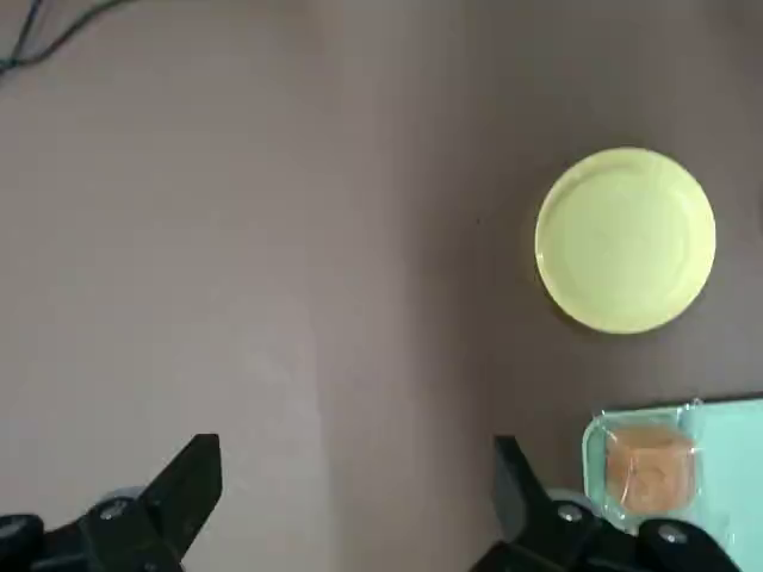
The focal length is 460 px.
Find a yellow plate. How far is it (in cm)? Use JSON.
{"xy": [626, 225], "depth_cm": 48.0}
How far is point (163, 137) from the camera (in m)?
0.47
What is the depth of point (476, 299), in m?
0.48
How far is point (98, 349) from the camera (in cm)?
48.4
